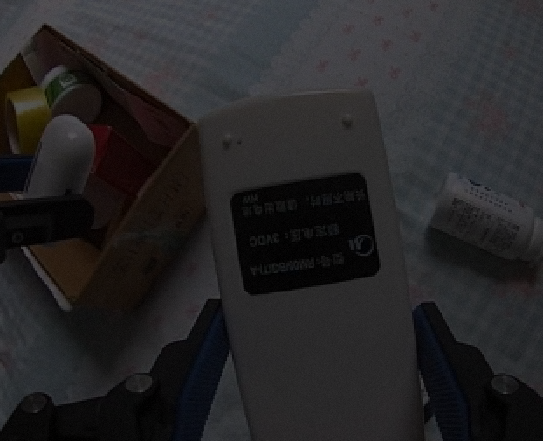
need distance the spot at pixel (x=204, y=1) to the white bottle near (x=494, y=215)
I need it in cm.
about 43.4cm
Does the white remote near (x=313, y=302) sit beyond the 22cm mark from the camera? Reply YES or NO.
NO
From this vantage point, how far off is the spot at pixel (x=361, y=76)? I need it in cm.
about 36.0cm
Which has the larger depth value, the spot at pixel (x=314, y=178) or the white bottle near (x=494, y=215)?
the white bottle near (x=494, y=215)
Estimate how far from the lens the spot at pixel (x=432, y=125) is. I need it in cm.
about 33.1cm
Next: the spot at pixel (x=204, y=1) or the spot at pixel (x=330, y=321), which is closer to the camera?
the spot at pixel (x=330, y=321)
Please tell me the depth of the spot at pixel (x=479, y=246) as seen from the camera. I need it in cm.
about 28.0cm
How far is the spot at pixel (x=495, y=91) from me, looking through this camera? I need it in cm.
about 32.5cm
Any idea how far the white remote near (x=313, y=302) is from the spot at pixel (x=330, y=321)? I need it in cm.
about 0.7cm
